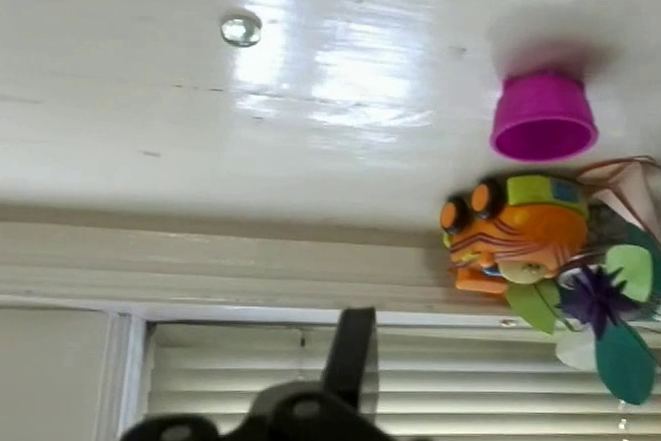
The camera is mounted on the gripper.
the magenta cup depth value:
38.5cm
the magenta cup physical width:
5.2cm
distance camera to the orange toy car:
52.6cm
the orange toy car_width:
8.2cm
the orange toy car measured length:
11.5cm
